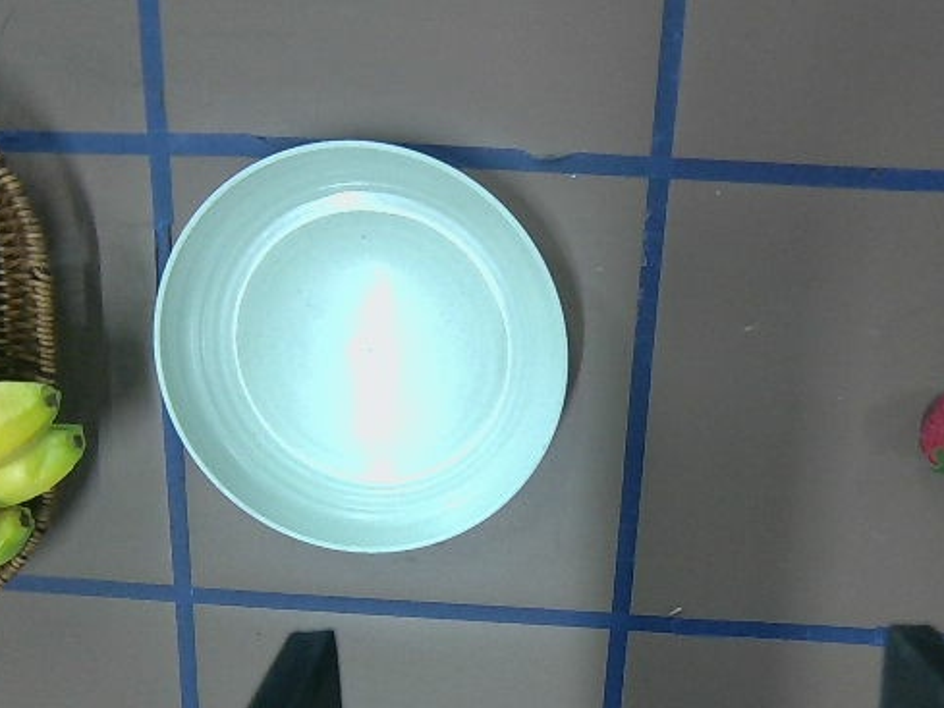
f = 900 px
Measured left/right from the fingertips, the plate at x=360, y=328 sits 11 cm left.
The camera depth at the plate at x=360, y=328 is 45 cm.
For the fingers to point right at the plate at x=360, y=328, the wrist-cam view says move up.
